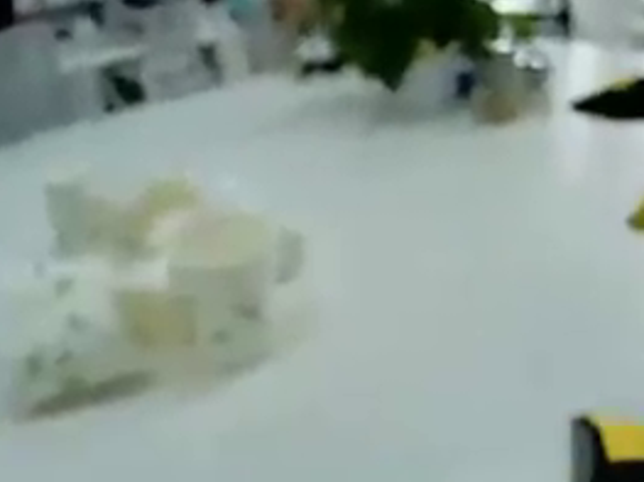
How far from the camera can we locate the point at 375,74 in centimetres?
82.1

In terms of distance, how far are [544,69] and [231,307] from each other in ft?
2.414

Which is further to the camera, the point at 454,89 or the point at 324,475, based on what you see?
the point at 454,89

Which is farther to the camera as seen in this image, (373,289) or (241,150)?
(241,150)

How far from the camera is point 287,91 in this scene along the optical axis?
1.149 m

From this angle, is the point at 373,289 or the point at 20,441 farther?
the point at 373,289

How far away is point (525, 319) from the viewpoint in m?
0.354

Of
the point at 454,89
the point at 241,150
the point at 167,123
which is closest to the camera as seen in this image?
the point at 241,150

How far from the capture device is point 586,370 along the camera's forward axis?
0.981 ft

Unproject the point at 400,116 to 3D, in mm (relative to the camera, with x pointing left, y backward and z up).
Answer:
(-138, -880, 213)

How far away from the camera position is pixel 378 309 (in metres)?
0.383

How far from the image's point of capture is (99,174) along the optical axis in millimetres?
729

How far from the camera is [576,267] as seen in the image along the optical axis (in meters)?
0.405

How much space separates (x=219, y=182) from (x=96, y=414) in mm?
403

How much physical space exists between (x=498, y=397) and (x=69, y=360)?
0.841 ft

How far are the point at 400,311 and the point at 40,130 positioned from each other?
101.5 cm

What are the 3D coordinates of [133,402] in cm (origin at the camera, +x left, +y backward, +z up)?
(11.6, -30.4, -10.4)

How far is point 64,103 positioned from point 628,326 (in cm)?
117.0

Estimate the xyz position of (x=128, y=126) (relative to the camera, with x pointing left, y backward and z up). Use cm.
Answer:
(39.4, -100.1, 23.5)

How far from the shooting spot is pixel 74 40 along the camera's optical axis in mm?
4475

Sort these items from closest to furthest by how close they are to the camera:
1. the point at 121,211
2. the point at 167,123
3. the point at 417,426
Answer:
the point at 417,426
the point at 121,211
the point at 167,123

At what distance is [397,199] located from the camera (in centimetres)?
56.0

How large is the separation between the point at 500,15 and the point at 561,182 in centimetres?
34.7
